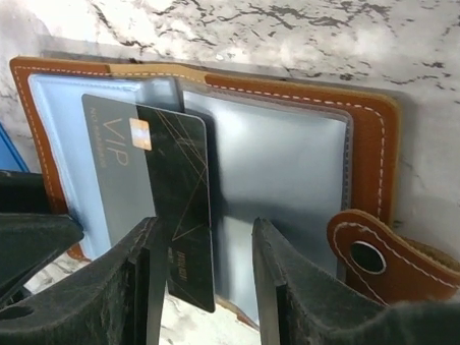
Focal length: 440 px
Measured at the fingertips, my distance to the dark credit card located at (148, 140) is 0.04 metres.
